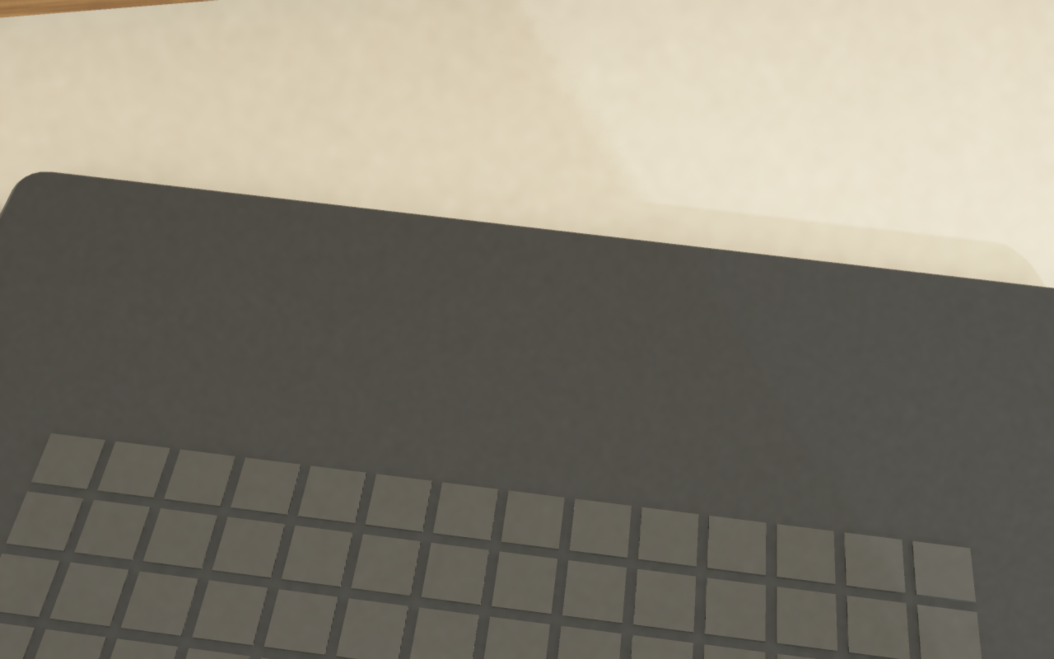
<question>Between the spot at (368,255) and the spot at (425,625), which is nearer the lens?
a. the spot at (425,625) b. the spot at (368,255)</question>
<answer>a</answer>
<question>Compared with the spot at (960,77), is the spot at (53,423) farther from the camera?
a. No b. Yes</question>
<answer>a</answer>
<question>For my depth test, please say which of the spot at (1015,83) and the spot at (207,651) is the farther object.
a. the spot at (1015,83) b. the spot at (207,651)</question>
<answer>a</answer>
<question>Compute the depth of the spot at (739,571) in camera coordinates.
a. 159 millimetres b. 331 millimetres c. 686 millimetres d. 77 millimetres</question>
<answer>b</answer>
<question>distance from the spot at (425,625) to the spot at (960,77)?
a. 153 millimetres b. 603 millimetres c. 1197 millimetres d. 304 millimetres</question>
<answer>d</answer>
